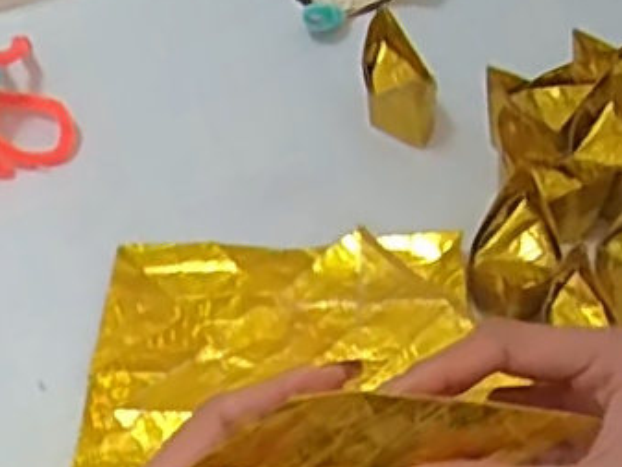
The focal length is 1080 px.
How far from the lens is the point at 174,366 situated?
43.4 cm

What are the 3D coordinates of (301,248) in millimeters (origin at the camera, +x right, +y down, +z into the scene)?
(-4, 6, 468)

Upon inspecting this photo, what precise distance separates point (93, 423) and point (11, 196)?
13.4 cm

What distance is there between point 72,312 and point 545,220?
0.20 m

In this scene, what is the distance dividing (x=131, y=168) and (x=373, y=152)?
0.12 meters

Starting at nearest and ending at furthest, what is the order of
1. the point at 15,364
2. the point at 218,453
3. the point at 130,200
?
the point at 218,453, the point at 15,364, the point at 130,200

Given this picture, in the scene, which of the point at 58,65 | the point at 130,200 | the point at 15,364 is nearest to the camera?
the point at 15,364

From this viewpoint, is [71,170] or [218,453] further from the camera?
[71,170]

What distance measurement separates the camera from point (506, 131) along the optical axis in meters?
0.46

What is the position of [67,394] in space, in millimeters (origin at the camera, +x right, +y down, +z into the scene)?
(-96, 63, 432)

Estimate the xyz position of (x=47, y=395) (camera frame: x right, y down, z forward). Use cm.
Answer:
(-10.5, 6.4, 43.4)

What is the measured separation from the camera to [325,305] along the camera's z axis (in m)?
0.45

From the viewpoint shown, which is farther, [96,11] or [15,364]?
[96,11]

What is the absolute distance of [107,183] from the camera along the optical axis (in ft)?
1.68

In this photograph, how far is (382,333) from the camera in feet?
1.42

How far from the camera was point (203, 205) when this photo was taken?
1.655 ft

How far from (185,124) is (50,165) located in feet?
0.23

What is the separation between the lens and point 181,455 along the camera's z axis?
0.33 meters

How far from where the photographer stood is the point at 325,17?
0.55m

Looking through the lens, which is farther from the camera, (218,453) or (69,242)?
(69,242)

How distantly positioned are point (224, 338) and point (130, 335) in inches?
1.51

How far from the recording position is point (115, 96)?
1.822ft

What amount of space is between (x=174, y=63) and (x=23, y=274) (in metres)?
0.15
